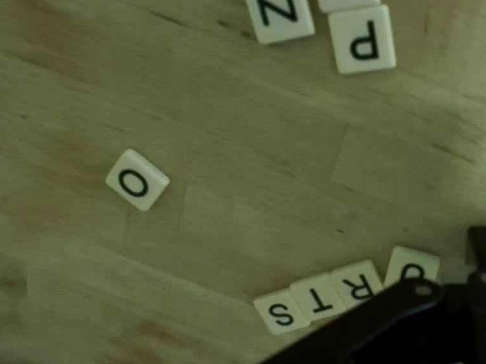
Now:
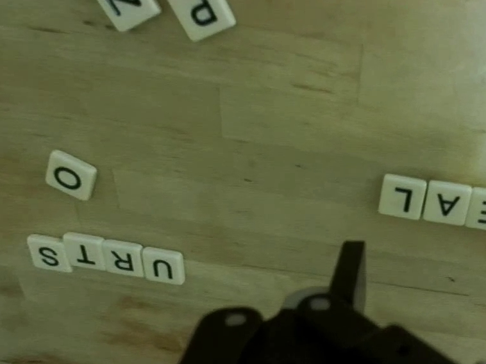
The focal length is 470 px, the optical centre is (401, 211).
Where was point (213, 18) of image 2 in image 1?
[374, 55]
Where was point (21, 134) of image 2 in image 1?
[95, 122]
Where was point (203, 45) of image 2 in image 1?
[347, 80]
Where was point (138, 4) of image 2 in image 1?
[294, 19]
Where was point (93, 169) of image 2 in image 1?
[167, 180]
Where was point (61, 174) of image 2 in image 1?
[128, 177]
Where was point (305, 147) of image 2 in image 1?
[420, 211]
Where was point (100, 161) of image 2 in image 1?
[177, 172]
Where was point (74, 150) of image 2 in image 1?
[151, 155]
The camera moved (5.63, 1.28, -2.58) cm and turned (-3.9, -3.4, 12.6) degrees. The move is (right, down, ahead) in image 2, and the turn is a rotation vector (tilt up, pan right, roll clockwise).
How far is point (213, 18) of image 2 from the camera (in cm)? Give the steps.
In image 1: (374, 55)
Lens distortion: small
Without the rotation = (374, 55) rotated by (3.9, 3.4, -12.6) degrees = (364, 26)
Shift in x = 364 - 213 = 151 px
Pixels from centre = 364 - 401 = -37 px
Depth = (focal length × move right - pixels from centre × move ahead) / shift = (470 × 5.63 - (-37) × (-2.58)) / 151 = (2646.1 - 95.46) / 151 = 2550.64 / 151 = 16.9 cm
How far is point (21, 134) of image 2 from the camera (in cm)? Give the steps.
In image 1: (95, 122)
Lens distortion: small
Without the rotation = (95, 122) rotated by (3.9, 3.4, -12.6) degrees = (115, 157)
Shift in x = 115 - 21 = 94 px
Pixels from centre = 115 - 401 = -286 px
Depth = (focal length × move right - pixels from centre × move ahead) / shift = (470 × 5.63 - (-286) × (-2.58)) / 94 = (2646.1 - 737.88) / 94 = 1908.22 / 94 = 20.3 cm
